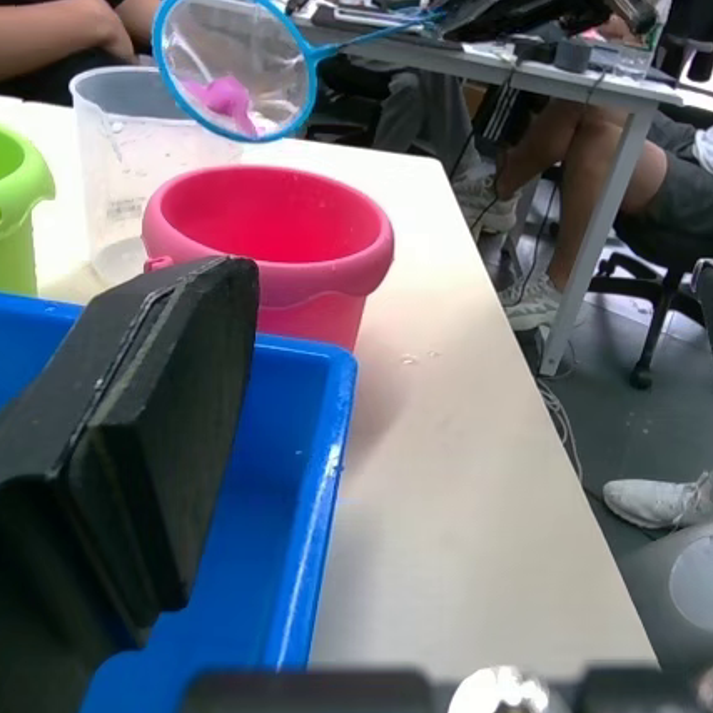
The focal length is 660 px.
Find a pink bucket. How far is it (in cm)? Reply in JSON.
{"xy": [318, 239], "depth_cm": 35.9}
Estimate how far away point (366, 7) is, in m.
1.204
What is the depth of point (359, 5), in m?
1.207
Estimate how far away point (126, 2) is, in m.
1.003
